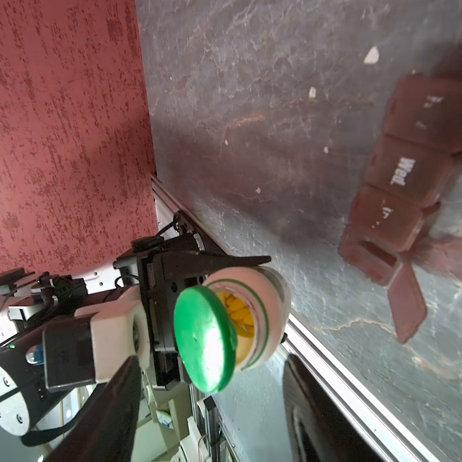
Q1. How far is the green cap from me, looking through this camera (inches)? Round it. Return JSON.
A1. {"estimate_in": 4}

